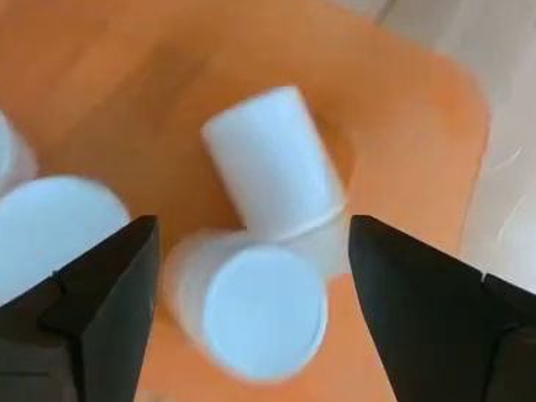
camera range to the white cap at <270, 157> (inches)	7
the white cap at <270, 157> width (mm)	39
